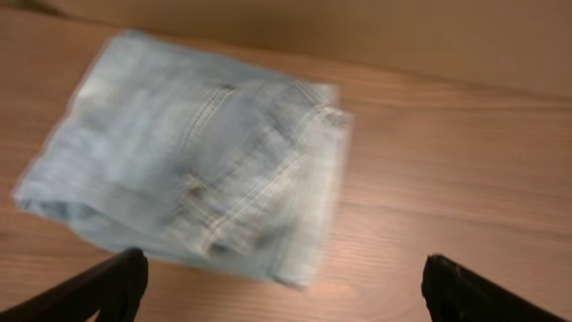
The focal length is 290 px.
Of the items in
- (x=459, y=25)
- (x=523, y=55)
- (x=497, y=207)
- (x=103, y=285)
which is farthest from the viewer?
(x=497, y=207)

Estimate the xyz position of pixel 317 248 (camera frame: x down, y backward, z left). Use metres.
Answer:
(0.089, -0.298, -0.031)

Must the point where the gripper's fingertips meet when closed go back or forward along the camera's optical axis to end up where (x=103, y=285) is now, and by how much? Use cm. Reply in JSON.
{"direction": "back", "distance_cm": 2.2}

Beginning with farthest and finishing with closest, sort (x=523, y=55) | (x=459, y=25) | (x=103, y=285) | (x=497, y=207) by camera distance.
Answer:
(x=497, y=207) > (x=523, y=55) > (x=459, y=25) > (x=103, y=285)

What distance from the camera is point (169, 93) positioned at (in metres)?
0.278

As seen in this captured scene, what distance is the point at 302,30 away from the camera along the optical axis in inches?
12.12

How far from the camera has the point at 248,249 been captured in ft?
0.958

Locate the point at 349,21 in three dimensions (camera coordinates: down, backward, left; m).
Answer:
(-0.138, -0.284, -0.061)

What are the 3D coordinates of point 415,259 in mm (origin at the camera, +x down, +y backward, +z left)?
(107, -315, -140)

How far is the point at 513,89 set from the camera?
0.350 metres

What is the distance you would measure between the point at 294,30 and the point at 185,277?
0.285 meters

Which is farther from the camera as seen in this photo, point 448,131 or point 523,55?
point 448,131

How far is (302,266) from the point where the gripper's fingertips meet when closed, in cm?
20.4

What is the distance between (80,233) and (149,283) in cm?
8.7

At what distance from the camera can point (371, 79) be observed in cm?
35.3

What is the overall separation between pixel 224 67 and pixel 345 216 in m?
0.217

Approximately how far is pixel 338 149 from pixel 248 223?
0.410 ft

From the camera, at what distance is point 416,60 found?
1.062ft

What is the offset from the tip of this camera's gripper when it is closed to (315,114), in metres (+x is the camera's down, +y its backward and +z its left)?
(-0.078, -0.182, -0.028)

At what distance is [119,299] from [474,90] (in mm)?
411

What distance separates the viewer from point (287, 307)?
11.83 inches

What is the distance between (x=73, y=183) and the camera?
0.868 feet

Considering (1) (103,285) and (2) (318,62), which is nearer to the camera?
(1) (103,285)

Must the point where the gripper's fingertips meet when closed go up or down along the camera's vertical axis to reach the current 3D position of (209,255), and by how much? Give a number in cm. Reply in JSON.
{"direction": "down", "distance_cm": 6.3}

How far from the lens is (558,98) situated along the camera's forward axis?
1.171 feet

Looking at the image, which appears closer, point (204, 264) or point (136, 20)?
point (204, 264)

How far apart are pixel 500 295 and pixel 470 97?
0.356 m
